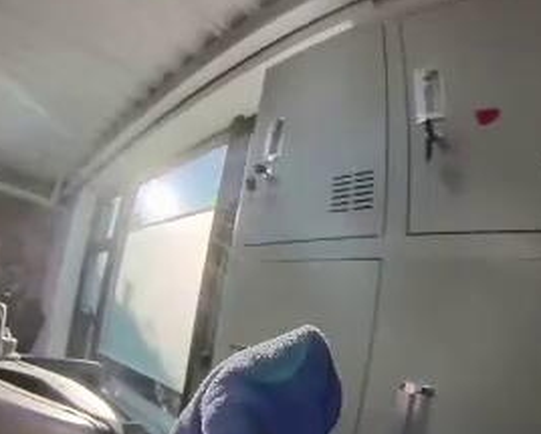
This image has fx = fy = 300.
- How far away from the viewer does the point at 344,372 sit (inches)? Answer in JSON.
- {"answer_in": 13.9}
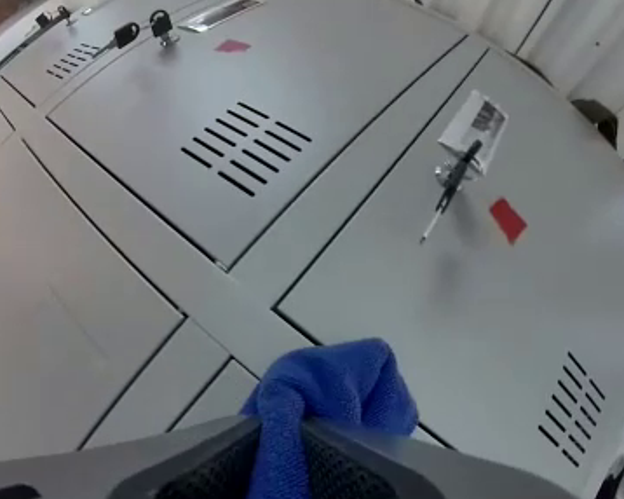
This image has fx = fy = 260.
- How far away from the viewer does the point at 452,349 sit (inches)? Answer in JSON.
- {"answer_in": 5.0}
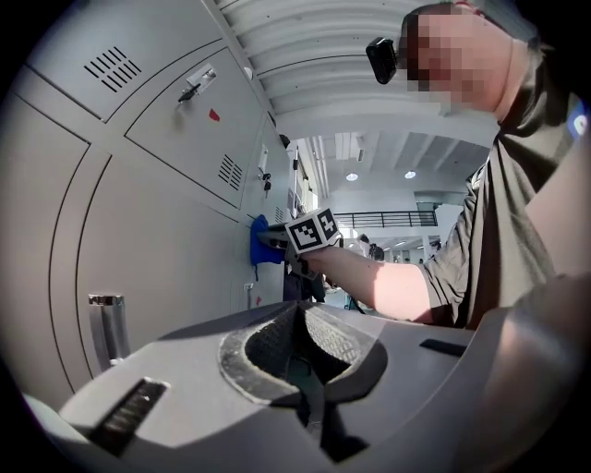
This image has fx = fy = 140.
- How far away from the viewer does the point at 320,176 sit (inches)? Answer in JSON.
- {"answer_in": 197.4}
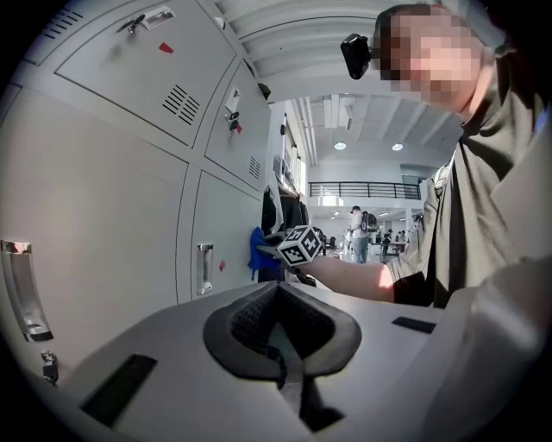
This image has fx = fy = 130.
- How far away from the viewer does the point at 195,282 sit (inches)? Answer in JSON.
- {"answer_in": 8.6}
